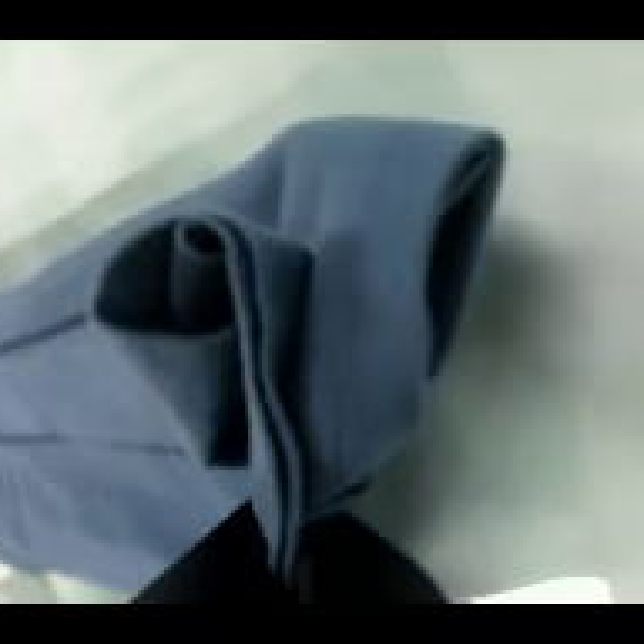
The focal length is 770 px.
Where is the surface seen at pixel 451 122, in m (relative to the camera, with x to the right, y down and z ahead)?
(0.025, -0.039, 0.154)

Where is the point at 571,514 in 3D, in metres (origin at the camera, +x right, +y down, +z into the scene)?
(0.058, 0.045, 0.180)

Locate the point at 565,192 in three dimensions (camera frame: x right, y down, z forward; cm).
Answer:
(4.4, -2.3, 14.4)

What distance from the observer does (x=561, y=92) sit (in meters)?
0.136

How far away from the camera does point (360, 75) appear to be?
6.40 inches

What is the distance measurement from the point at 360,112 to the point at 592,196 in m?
0.053

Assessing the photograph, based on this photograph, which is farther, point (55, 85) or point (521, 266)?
point (55, 85)

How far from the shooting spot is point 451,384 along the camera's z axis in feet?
0.608

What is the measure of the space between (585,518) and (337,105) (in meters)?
0.107

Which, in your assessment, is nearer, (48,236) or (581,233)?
(581,233)

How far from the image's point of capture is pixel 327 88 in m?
0.171

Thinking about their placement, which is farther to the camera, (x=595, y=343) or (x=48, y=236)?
(x=48, y=236)

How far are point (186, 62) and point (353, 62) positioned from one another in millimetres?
57

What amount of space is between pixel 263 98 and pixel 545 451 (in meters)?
0.105

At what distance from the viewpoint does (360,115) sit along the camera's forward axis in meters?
0.168

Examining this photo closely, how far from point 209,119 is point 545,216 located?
3.73 inches

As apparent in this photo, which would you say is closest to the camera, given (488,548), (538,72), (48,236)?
(538,72)

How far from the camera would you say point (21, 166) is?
0.909 feet

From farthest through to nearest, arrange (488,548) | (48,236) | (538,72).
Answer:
(48,236) → (488,548) → (538,72)

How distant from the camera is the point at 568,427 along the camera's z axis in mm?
168

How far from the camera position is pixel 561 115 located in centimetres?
13.8

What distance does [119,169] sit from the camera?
0.241m

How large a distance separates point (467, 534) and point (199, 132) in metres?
0.128
